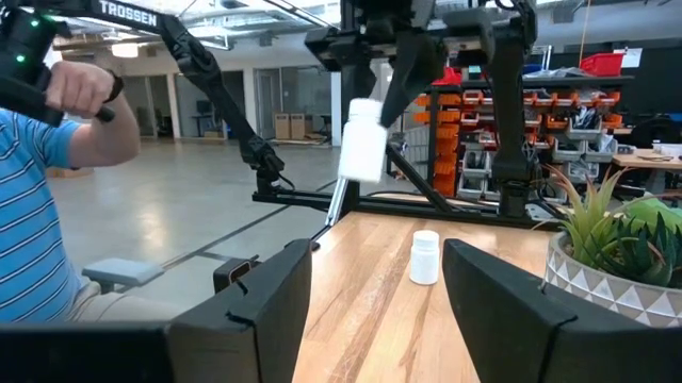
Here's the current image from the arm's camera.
- Distance the end effector must still advance to draw even with the plant near (626, 239), in centimeters?
- Close to 13.9 cm.
- Is the plant near (626, 239) found on the right side of the jaws from the camera's view? (Y/N)
- Y
- In the approach direction, what's the distance between the fingertips and the bottle near (366, 134), in centimeters?
- About 20.4 cm, forward only.
